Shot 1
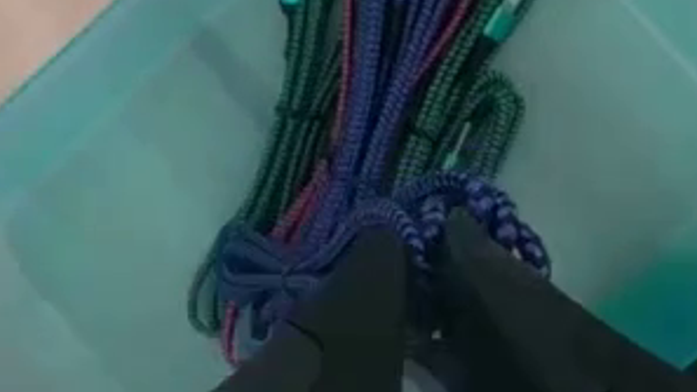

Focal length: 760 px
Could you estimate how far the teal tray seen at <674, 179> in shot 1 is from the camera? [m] around 0.268 m
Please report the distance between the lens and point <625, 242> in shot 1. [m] around 0.271 m
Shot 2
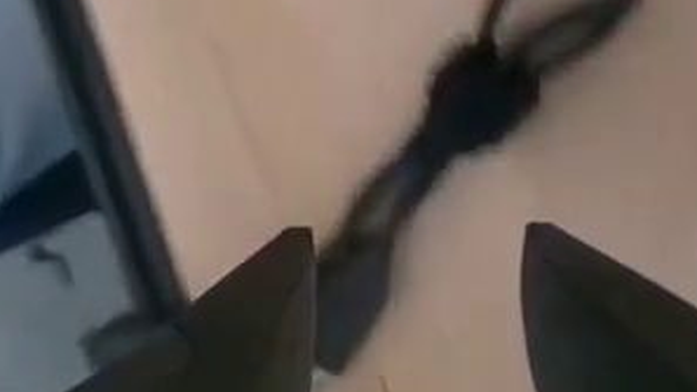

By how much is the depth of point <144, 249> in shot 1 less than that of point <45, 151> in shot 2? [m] 0.313 m
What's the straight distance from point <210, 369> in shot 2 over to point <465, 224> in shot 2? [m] around 0.109 m
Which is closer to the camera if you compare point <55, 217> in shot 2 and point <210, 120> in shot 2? point <210, 120> in shot 2
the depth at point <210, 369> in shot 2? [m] around 0.066 m
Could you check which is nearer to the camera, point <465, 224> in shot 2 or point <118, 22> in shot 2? point <465, 224> in shot 2
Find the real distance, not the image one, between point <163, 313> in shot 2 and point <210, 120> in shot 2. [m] around 0.061 m
